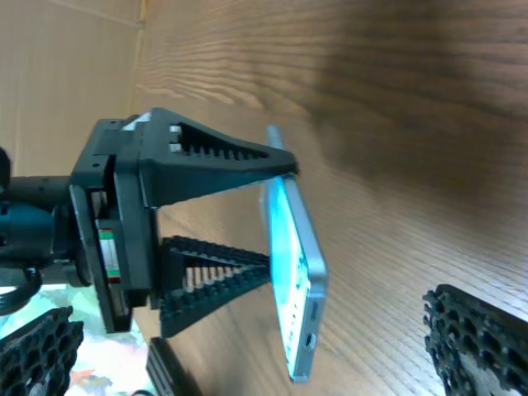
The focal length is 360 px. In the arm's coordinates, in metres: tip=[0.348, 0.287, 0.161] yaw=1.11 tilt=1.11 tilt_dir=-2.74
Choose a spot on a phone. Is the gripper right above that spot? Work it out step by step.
Phone: pixel (298, 267)
Spot straight below the gripper: (510, 298)
Gap right in the picture ≈ -0.020 m
Gap up in the picture ≈ 0.015 m
Picture right, in the arm's axes = (cos(yaw), sin(yaw)) = (cos(1.11), sin(1.11)) = (0.445, 0.896)
Picture up, in the arm's axes = (-sin(yaw), cos(yaw)) = (-0.896, 0.445)
Move = gap right × picture right + gap up × picture up = -0.020 × (0.445, 0.896) + 0.015 × (-0.896, 0.445) = (-0.022, -0.011) m
Target = tip + move = (0.348, 0.287) + (-0.022, -0.011) = (0.326, 0.276) m
Distance to move = √((-0.022)² + (-0.011)²) = 0.025 m
Lined up (within 0.02 m)? 0.025 ≥ 0.02, so no
